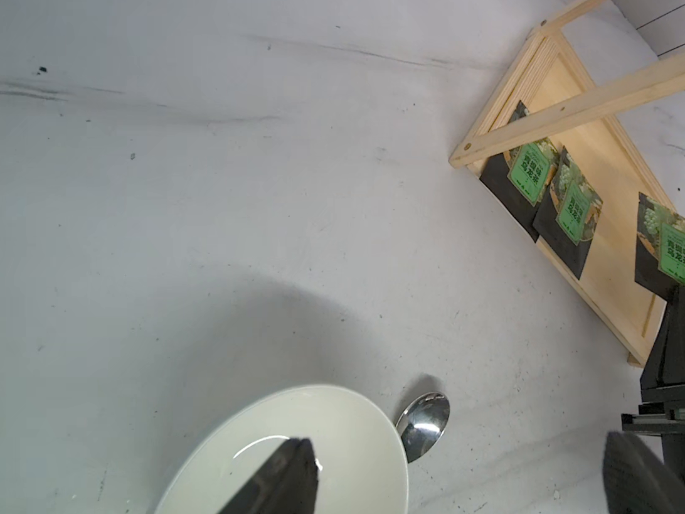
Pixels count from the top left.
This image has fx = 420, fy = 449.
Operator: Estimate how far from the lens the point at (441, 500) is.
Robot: Estimated at 324mm.
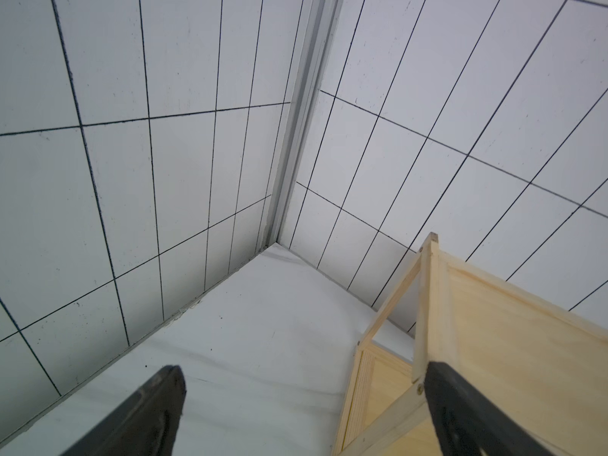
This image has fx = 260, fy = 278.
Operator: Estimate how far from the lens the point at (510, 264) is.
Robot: Estimated at 401mm.
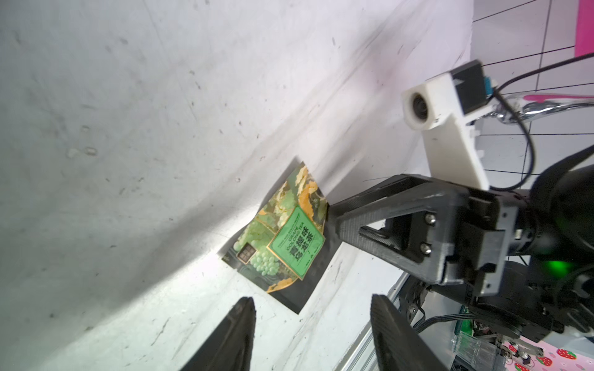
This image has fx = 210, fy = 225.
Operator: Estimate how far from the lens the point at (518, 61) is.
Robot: Estimated at 397mm.
